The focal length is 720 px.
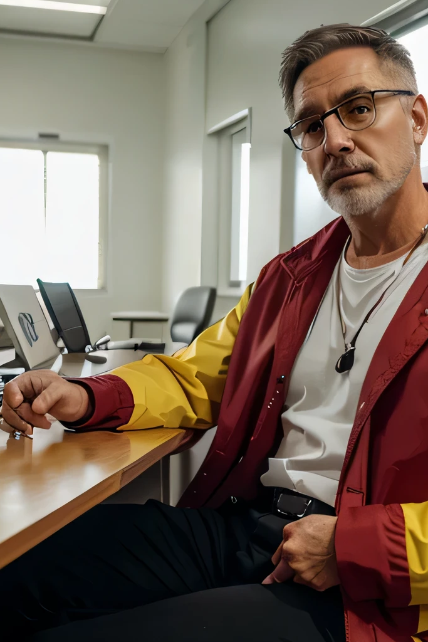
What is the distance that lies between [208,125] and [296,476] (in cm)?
518

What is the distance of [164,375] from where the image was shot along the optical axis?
1.45m

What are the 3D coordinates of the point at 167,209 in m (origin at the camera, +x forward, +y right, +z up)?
(7.10, -0.45, 1.09)

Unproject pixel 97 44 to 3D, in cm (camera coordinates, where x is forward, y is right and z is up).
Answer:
(695, -109, 259)

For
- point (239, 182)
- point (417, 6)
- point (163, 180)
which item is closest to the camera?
point (417, 6)

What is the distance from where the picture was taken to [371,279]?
132 cm

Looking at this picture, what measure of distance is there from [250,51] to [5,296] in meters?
3.27

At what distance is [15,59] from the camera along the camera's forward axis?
691 cm

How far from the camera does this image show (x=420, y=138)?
1411 millimetres

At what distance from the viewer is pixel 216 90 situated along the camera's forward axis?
5.83m

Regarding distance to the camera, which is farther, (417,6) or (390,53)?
(417,6)

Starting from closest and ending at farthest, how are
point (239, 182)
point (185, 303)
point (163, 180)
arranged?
point (185, 303), point (239, 182), point (163, 180)

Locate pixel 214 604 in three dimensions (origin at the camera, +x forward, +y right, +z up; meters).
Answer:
(0.94, 0.00, -0.38)

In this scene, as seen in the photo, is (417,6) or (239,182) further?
(239,182)

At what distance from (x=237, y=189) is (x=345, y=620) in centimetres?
521

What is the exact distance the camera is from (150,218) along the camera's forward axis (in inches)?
287

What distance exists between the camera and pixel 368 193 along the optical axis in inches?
50.8

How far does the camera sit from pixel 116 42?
6886 millimetres

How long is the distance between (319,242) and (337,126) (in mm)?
239

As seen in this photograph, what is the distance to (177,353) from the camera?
63.0 inches

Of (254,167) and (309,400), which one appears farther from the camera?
(254,167)

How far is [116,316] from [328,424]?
16.1 ft

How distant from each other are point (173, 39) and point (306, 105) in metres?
5.80
